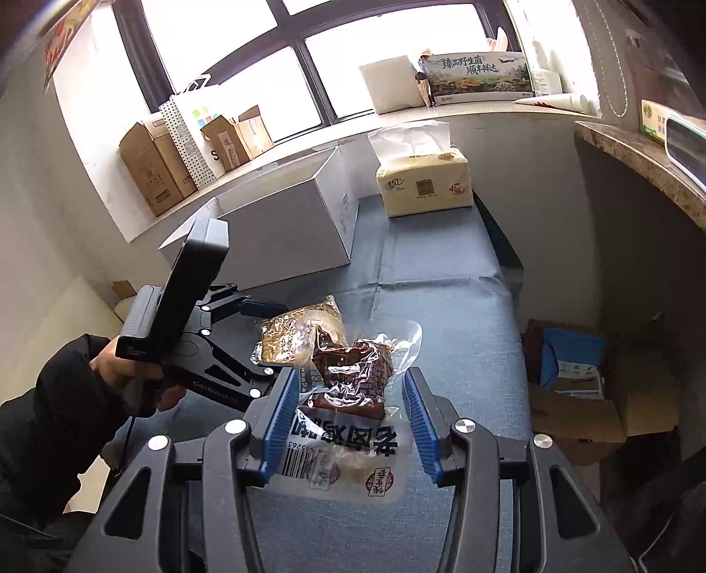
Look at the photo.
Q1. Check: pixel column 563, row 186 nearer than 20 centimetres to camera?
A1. No

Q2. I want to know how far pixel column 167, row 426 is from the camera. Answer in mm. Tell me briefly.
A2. Relative to the camera, pixel column 167, row 426 sits at a depth of 240 millimetres.

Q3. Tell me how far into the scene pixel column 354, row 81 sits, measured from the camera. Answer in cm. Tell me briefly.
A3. Pixel column 354, row 81 sits 76.4 centimetres from the camera.

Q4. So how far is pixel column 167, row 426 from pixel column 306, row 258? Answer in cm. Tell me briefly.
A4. Measured point to point, pixel column 167, row 426 and pixel column 306, row 258 are 27.4 centimetres apart.

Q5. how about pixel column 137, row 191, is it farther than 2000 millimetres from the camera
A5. No

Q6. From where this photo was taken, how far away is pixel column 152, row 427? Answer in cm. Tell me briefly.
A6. Pixel column 152, row 427 sits 24.3 centimetres from the camera.

